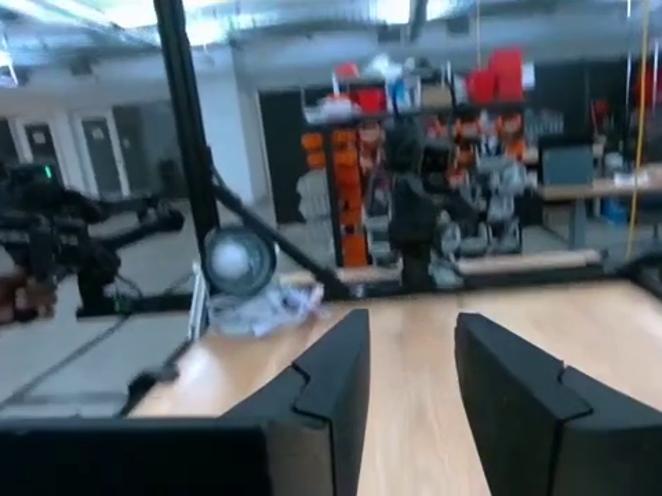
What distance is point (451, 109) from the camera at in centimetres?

227 cm

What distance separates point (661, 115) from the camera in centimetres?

288 cm

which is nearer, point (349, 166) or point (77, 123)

point (349, 166)

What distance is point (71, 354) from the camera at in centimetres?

282 cm

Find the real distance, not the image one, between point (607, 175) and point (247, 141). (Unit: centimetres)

362 cm

